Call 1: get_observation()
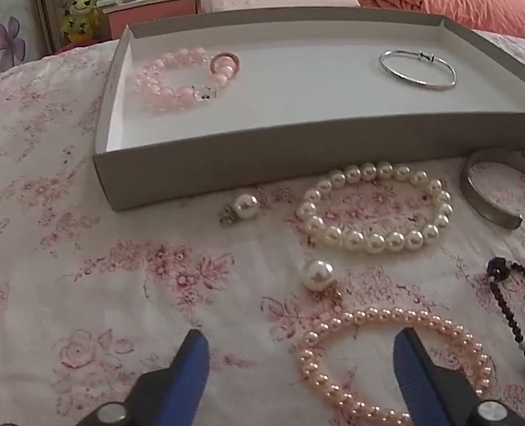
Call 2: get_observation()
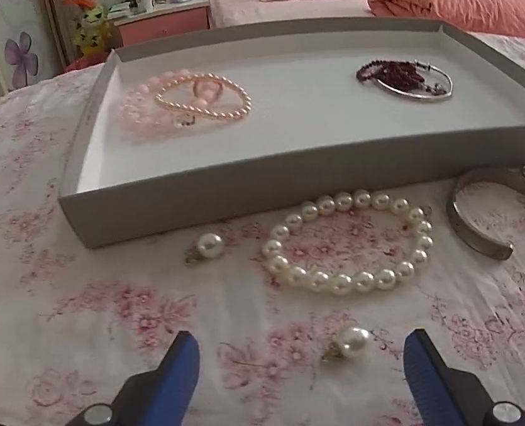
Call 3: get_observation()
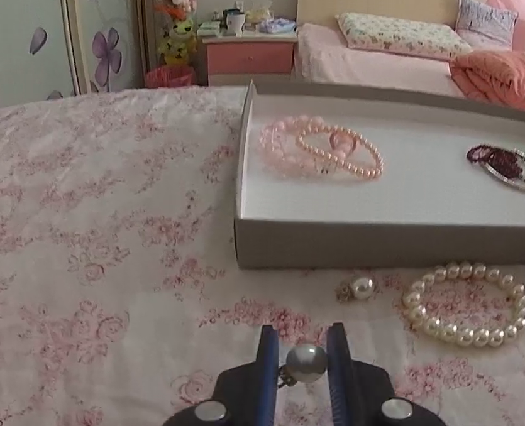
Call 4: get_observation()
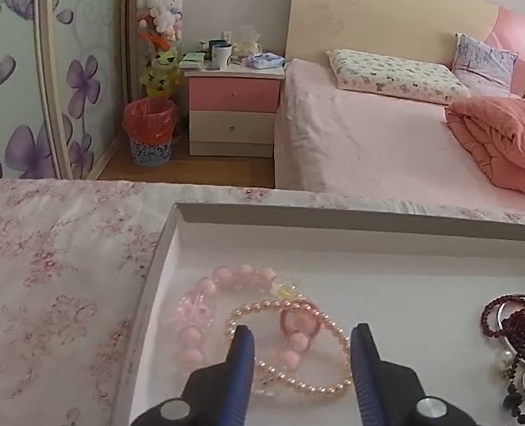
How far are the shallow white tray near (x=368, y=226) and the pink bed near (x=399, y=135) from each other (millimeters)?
Straight line: 1114 mm.
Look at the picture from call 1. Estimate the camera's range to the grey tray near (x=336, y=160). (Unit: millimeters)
193 mm or so.
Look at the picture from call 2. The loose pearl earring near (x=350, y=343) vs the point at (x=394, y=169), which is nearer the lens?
The loose pearl earring near (x=350, y=343).
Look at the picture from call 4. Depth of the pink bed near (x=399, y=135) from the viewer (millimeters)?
That's 1257 mm.
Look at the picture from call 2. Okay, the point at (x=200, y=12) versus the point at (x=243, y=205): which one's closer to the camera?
Should be the point at (x=243, y=205).
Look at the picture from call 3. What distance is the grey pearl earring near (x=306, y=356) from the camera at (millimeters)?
It's 115 mm away.
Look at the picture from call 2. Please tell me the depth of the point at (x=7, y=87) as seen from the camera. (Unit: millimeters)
Roughly 1268 mm from the viewpoint.
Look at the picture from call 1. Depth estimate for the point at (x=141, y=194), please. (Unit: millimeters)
About 180 mm from the camera.
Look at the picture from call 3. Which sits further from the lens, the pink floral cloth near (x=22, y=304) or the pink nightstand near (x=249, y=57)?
My answer is the pink nightstand.
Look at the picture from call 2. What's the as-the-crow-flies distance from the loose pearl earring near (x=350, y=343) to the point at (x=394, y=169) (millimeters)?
Straight line: 94 mm.
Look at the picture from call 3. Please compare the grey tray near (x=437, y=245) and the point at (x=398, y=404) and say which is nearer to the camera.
It's the point at (x=398, y=404).
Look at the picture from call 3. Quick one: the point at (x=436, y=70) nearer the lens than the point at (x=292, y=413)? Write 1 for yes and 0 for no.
0
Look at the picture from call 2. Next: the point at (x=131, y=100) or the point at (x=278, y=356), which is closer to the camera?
Pretty sure it's the point at (x=278, y=356).
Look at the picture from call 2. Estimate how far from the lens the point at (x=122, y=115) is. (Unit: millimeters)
Close to 260 mm.
